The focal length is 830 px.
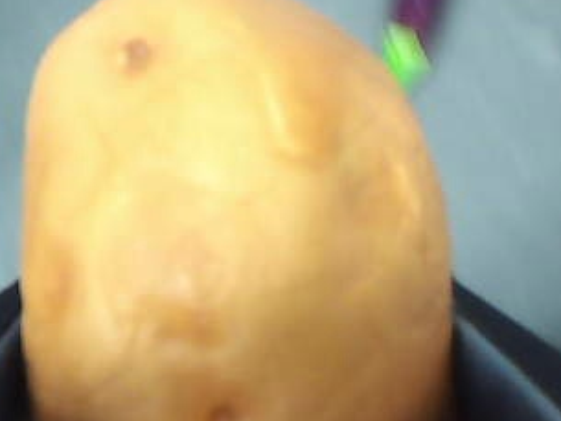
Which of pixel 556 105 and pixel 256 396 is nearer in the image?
pixel 256 396

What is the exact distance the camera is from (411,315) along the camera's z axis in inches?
3.82

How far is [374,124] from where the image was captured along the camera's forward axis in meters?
0.098

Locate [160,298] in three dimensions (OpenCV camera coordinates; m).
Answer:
(-0.012, 0.009, 0.085)

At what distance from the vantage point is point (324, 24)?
105 mm

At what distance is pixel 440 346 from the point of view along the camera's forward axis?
4.16 inches

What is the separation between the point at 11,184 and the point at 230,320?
45.2 centimetres

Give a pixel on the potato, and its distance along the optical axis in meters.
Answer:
(236,280), 0.085 meters

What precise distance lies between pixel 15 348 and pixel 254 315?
38mm

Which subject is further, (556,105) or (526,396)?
(556,105)

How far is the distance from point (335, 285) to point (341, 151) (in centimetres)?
1.5

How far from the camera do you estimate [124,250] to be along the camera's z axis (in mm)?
87

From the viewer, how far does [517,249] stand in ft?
1.720

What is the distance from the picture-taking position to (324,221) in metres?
0.089

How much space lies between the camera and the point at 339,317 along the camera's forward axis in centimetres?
9.0

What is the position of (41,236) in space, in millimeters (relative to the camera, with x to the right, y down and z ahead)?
(-28, 3, 96)

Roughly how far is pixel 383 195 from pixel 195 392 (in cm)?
3.0
